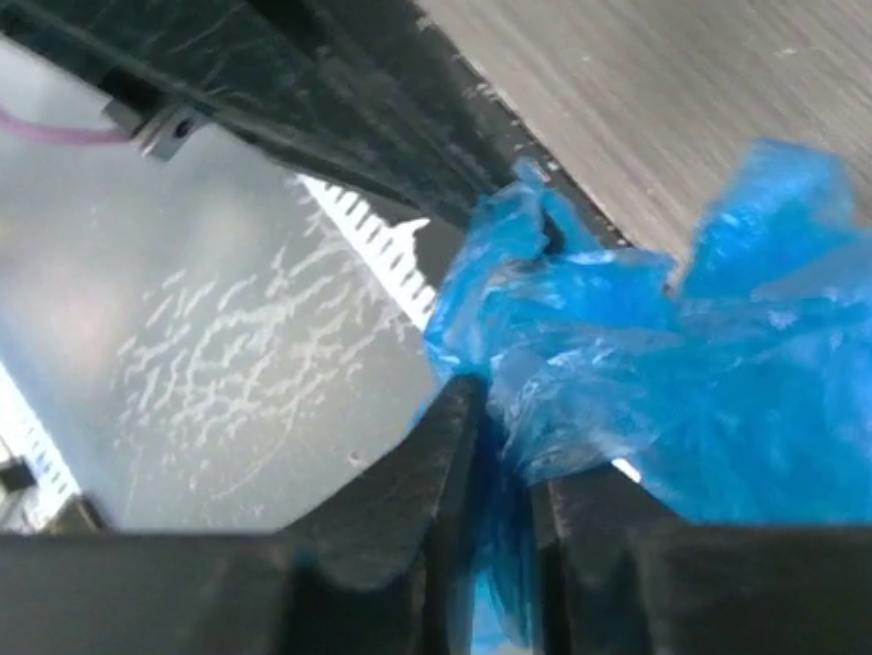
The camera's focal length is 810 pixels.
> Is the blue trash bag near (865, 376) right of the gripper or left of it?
Right
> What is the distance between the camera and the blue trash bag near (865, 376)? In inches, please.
~4.8 inches
